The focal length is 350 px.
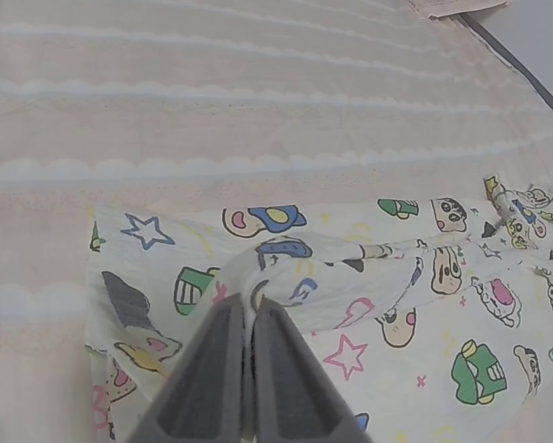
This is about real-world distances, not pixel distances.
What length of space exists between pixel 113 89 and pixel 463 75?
24.23 inches

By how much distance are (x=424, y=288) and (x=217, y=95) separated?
21.7 centimetres

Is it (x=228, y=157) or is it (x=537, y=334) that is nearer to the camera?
(x=228, y=157)

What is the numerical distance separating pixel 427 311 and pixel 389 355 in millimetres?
46

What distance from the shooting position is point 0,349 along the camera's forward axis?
13.3cm

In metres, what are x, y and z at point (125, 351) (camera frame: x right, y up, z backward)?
(-0.061, -0.056, -0.137)

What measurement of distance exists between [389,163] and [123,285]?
0.26 metres

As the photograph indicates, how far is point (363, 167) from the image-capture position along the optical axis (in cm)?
30.9

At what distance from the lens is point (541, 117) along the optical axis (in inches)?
26.13

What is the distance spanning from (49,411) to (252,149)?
8.26 inches

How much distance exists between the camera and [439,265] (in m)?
0.23

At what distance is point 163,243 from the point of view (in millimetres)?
173

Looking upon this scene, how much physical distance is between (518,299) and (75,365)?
1.078ft

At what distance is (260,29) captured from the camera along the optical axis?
0.36m

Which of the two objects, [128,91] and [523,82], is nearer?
[128,91]

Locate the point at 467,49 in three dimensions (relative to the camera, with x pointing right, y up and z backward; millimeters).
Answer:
(469, 382, -697)

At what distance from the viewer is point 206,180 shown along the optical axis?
23.0cm

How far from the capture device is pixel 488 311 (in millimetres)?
260

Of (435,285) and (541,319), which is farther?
(541,319)

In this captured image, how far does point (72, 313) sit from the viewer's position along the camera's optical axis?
0.16 metres

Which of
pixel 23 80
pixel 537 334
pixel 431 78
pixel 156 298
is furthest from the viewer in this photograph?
pixel 431 78

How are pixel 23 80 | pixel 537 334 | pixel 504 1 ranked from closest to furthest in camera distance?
pixel 23 80, pixel 537 334, pixel 504 1

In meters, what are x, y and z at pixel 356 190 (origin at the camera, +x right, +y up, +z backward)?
(0.067, 0.024, -0.289)
